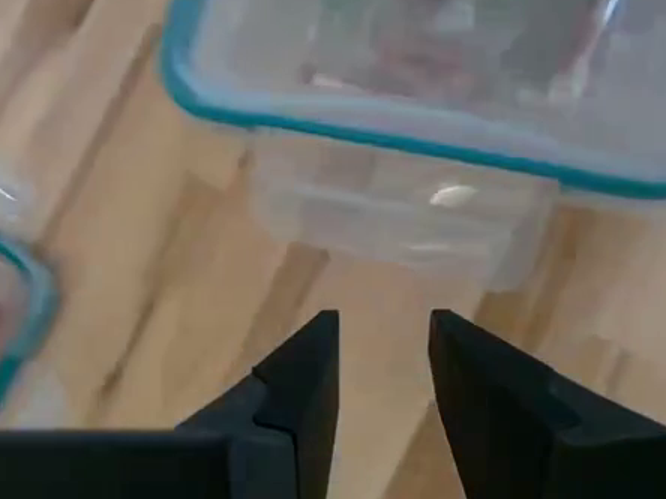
| point 378,283 observed depth | 8.5 inches |
| point 534,39 or point 507,480 in front | point 507,480 |
| distance between point 507,480 and point 204,212 | 8.0 inches |
| lens-to-point 270,346 distance | 8.8 inches |
| depth of point 204,212 | 9.6 inches |
| point 489,255 distance from viewpoint | 8.1 inches |
